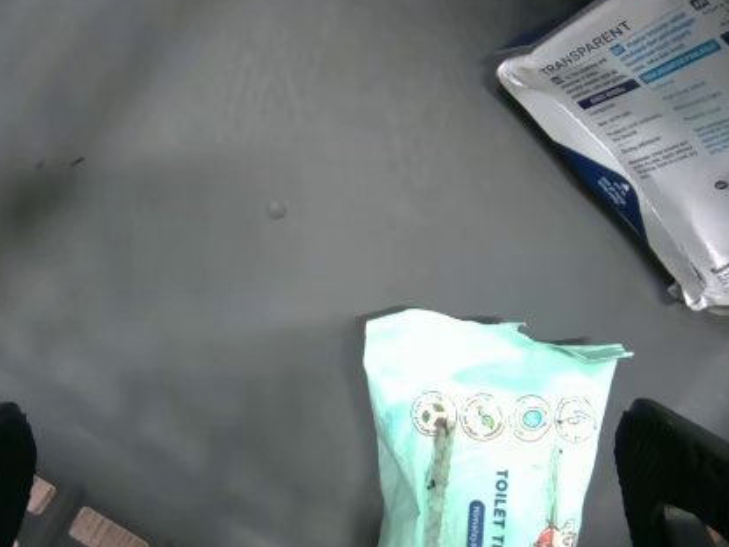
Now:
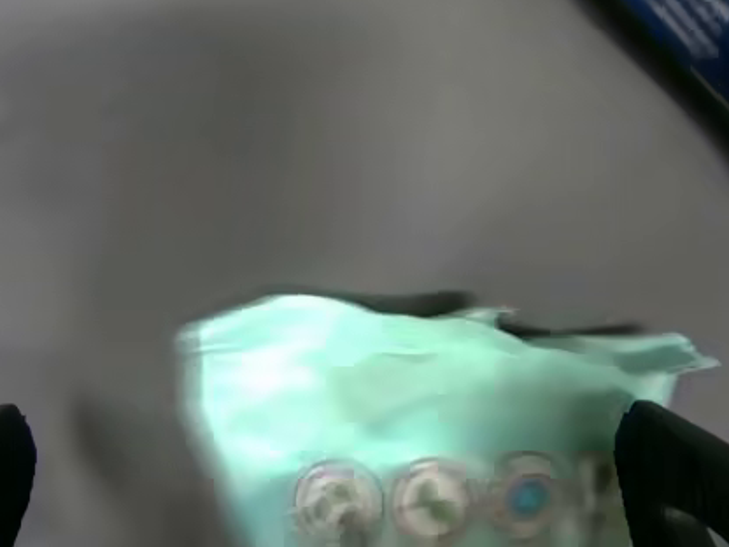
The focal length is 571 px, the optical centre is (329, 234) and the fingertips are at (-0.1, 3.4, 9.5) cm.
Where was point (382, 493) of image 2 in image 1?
[456, 410]
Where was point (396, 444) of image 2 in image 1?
[465, 385]
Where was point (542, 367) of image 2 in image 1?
[543, 353]
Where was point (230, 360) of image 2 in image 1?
[380, 340]
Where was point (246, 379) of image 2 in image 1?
[389, 350]
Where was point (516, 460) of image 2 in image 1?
[526, 398]
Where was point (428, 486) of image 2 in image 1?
[480, 408]
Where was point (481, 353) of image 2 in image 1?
[511, 344]
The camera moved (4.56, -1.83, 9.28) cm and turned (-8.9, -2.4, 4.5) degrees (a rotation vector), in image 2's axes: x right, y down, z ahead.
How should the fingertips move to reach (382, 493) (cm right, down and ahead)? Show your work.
In image 1: (456, 410)
Lens distortion: small
Corrected for the turn = (456, 410) rotated by (8.9, 2.4, -4.5) degrees = (486, 307)
Disparity in y = 307 - 493 = -186 px
Pixels from centre = 307 - 234 = 73 px
Depth = (focal length · move down - pixels from centre · move ahead) / disparity = (571 · (-1.83) - 73 · 9.28) / (-186) = (-1044.93 - 677.44) / (-186) = -1722.37 / (-186) = 9.3 cm
Right of the camera = (x - centre x) · depth / focal length = (382 - 329) · 9.3 / 571 = 0.9 cm
Down from the camera = (y - centre y) · depth / focal length = (493 - 234) · 9.3 / 571 = 4.2 cm
Offset = (right, down, depth) - fingertips = (0.9, 4.2, 9.3) - (-0.1, 3.4, 9.5) = (1.0, 0.8, -0.2) cm
Would the fingertips close on that exact spot? yes
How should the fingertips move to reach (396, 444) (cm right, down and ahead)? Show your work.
In image 1: (465, 385)
Lens distortion: small
Corrected for the turn = (465, 385) rotated by (8.9, 2.4, -4.5) degrees = (494, 283)
Disparity in y = 283 - 444 = -161 px
Pixels from centre = 283 - 234 = 49 px
Depth = (focal length · move down - pixels from centre · move ahead) / disparity = (571 · (-1.83) - 49 · 9.28) / (-161) = (-1044.93 - 454.72) / (-161) = -1499.65 / (-161) = 9.3 cm
Right of the camera = (x - centre x) · depth / focal length = (396 - 329) · 9.3 / 571 = 1.1 cm
Down from the camera = (y - centre y) · depth / focal length = (444 - 234) · 9.3 / 571 = 3.4 cm
Offset = (right, down, depth) - fingertips = (1.1, 3.4, 9.3) - (-0.1, 3.4, 9.5) = (1.2, 0.0, -0.2) cm
Would the fingertips close on that exact spot? yes
